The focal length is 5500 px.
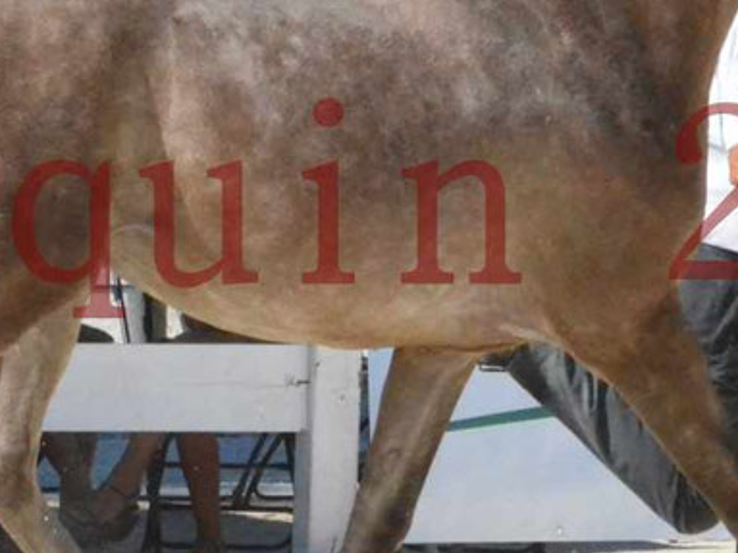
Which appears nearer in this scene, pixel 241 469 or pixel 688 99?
pixel 688 99

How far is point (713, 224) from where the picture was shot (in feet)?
40.6

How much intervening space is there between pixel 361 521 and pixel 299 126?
4.33ft

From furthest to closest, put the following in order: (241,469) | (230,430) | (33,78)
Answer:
(241,469) → (230,430) → (33,78)

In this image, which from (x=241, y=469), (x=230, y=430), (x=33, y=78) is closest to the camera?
(x=33, y=78)

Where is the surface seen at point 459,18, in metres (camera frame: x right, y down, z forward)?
(0.18, -0.52, 11.12)

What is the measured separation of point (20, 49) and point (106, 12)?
0.68 feet

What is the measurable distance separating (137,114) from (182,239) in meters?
0.26

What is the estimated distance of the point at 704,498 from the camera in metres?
11.7

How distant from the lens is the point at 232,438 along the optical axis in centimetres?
2451

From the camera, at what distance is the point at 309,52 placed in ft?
35.8

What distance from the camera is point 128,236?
433 inches

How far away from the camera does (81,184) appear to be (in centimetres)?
1076

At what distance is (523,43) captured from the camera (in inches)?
439

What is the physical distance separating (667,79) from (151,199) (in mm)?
1186

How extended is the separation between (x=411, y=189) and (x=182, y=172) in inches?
18.1

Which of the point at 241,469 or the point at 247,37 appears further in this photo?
the point at 241,469

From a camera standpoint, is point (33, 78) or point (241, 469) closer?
point (33, 78)

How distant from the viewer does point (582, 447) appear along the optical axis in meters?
17.1

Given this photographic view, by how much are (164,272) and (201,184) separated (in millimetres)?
234

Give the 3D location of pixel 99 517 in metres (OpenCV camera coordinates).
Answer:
(-0.86, 0.77, 17.59)

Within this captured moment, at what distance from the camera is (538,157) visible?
11.1 meters

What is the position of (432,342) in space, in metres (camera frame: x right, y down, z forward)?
(0.13, 0.14, 11.35)
